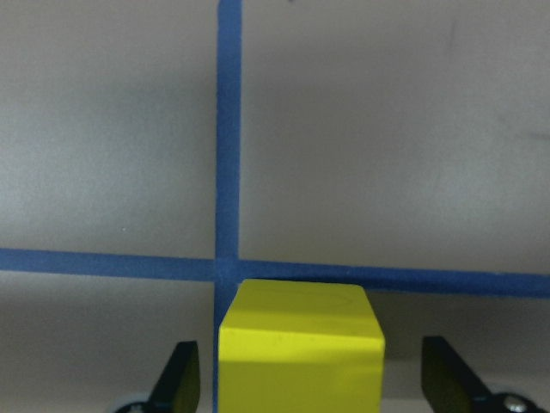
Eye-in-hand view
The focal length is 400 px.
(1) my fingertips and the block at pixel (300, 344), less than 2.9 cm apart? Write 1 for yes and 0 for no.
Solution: 0
